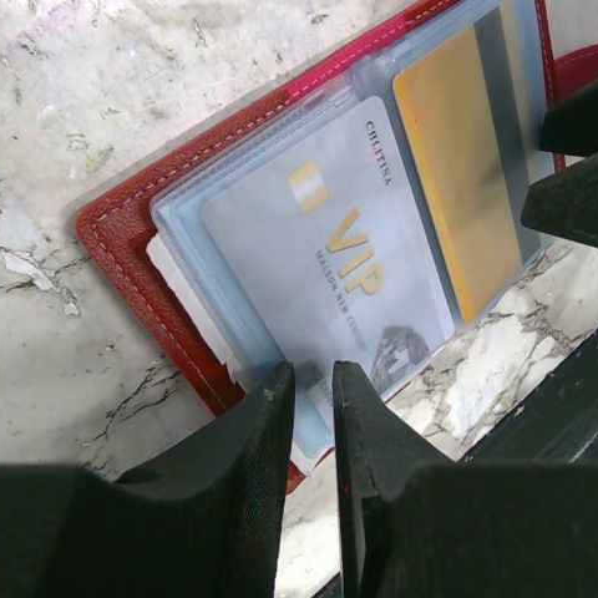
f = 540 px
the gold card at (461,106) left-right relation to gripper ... right
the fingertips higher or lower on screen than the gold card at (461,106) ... lower
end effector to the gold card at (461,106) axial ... 6.4 cm
